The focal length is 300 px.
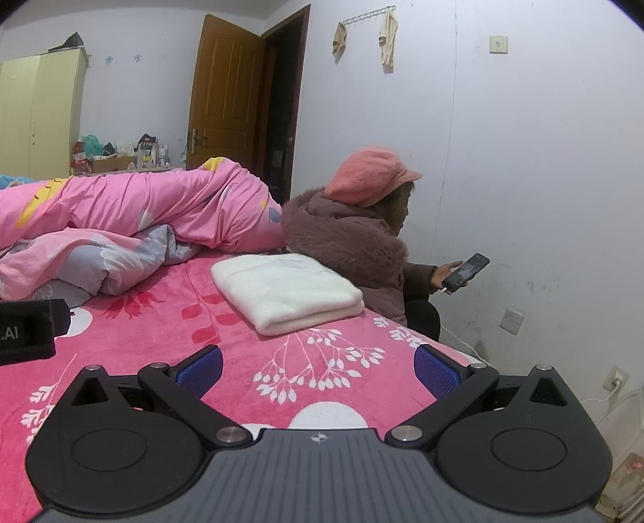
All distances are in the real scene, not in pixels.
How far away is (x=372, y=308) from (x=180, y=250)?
0.507 m

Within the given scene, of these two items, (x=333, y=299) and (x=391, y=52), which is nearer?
(x=333, y=299)

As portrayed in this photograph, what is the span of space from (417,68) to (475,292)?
3.268 feet

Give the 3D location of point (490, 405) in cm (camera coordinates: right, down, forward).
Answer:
(5.2, 3.9, 7.5)

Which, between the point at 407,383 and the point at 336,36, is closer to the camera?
the point at 407,383

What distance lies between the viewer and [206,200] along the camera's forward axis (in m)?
0.761

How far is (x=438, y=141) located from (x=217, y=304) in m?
1.046

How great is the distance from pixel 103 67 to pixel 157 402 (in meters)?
2.811

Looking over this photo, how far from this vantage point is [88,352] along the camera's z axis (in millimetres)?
377

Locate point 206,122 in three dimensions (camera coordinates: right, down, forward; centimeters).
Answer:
(-83.5, -114.4, 189.4)

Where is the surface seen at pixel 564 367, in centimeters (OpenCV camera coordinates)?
(83.9, 30.8, 74.9)

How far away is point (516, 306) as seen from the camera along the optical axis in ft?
2.983

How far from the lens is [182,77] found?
6.415 feet

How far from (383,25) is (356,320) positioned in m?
1.454

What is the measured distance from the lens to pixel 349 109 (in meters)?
1.431

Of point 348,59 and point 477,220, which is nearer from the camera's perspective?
point 477,220

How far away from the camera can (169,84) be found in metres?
1.913

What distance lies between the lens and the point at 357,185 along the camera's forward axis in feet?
2.180

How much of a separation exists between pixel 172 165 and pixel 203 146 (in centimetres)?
26.9

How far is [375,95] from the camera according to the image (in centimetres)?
127.4

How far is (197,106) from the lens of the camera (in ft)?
5.888

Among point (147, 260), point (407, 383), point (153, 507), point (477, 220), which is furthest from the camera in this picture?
point (477, 220)

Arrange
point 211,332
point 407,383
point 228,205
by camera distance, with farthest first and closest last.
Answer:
point 228,205 → point 211,332 → point 407,383
